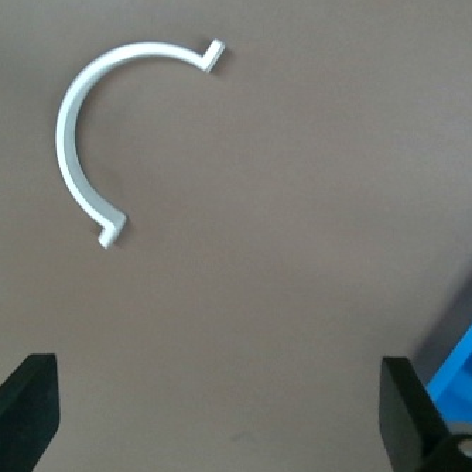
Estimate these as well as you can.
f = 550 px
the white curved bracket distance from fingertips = 33.4 centimetres.
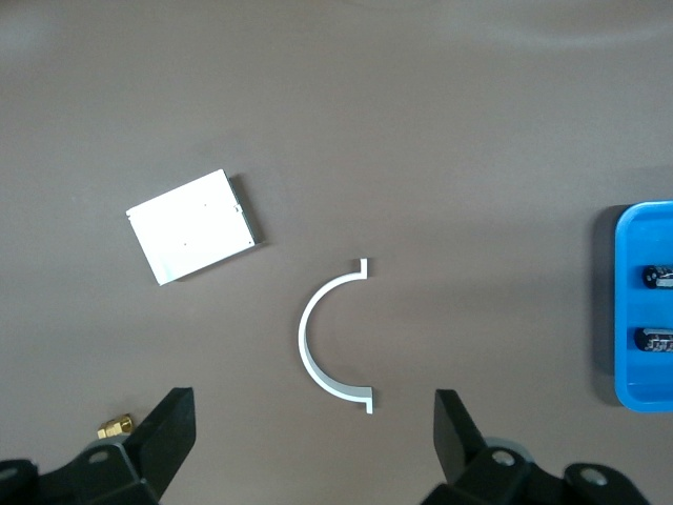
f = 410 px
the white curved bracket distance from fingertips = 37.6 centimetres.
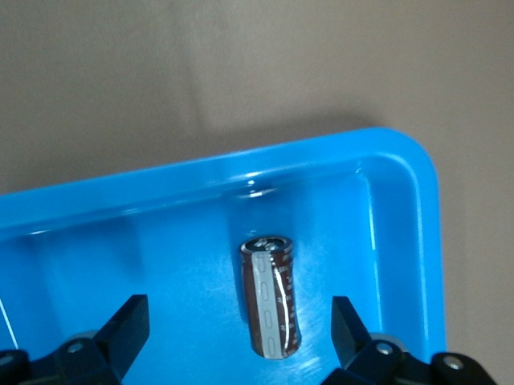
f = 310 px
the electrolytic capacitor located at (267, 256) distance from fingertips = 3.6 centimetres.
